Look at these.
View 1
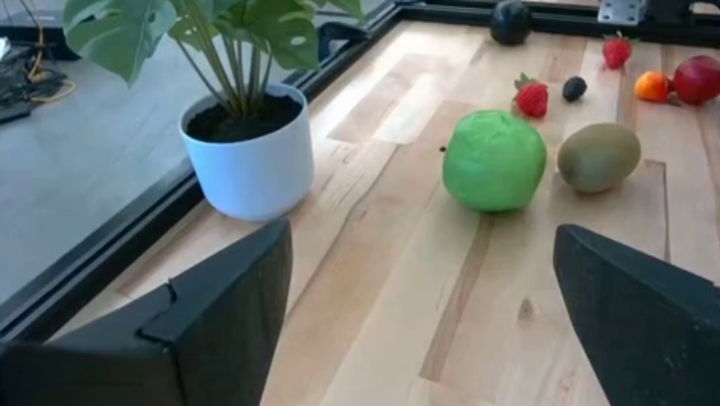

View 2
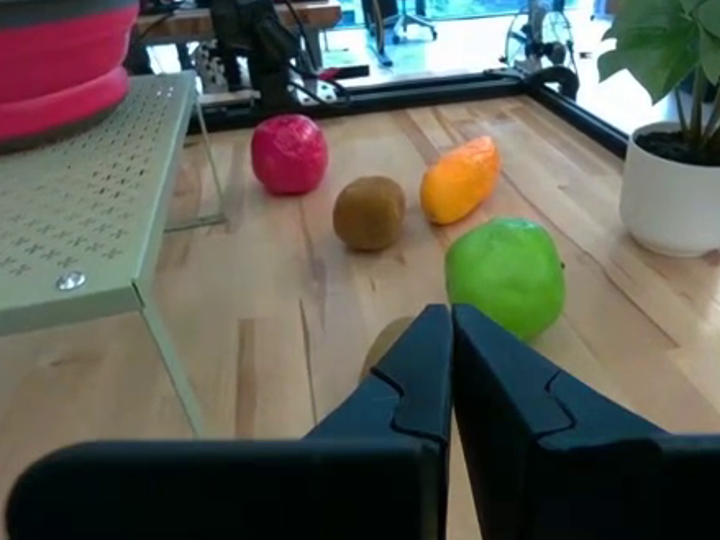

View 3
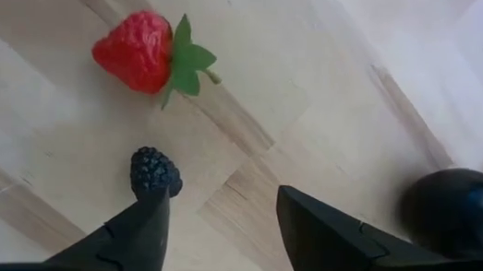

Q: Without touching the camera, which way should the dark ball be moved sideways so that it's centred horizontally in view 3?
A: left
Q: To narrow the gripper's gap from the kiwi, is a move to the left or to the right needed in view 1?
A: right
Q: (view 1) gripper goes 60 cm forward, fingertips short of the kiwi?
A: no
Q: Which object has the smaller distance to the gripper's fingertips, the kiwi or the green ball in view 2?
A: the green ball
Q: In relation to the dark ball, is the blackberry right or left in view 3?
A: left
